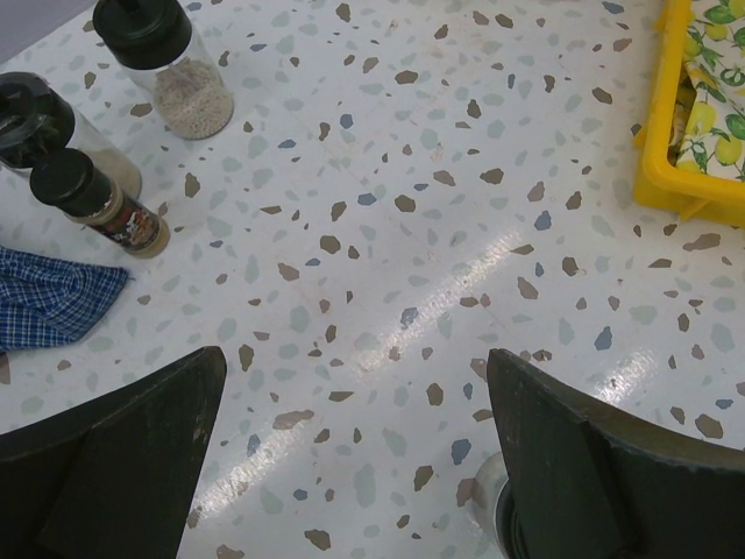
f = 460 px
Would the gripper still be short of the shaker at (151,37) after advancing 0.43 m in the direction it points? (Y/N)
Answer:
N
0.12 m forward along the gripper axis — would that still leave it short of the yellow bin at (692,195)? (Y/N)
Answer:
Y
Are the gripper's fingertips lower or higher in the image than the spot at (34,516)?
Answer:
higher
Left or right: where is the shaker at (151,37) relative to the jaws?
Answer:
left
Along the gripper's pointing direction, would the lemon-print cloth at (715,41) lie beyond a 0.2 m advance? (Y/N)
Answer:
Y
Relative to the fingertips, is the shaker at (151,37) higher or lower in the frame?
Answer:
higher
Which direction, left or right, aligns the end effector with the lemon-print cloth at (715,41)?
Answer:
right
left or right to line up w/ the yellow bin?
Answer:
right
